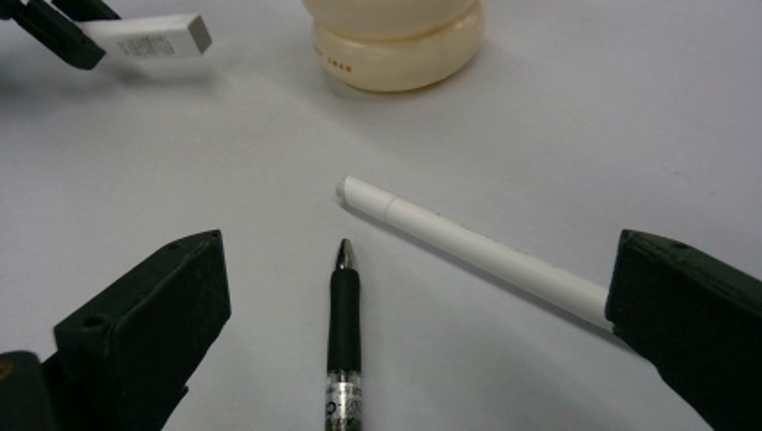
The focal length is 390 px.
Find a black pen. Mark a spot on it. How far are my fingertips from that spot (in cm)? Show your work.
Where the fingertips would meet: pixel (411, 238), depth ≈ 11.2 cm
Black pen: pixel (345, 311), depth ≈ 14.1 cm
Forward = object depth - fingertip depth = 14.1 - 11.2 = 2.9 cm
Right of the fingertips ≈ -2.1 cm
Down from the fingertips ≈ 2.8 cm
Distance = sqrt(forward^2 + right^2 + down^2) = sqrt(2.9^2 + (-2.1)^2 + 2.8^2) = 4.5 cm
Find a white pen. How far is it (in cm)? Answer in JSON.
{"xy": [468, 246], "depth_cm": 15.1}
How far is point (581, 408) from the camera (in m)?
0.12
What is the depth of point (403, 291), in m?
0.15
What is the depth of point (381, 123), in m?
0.21
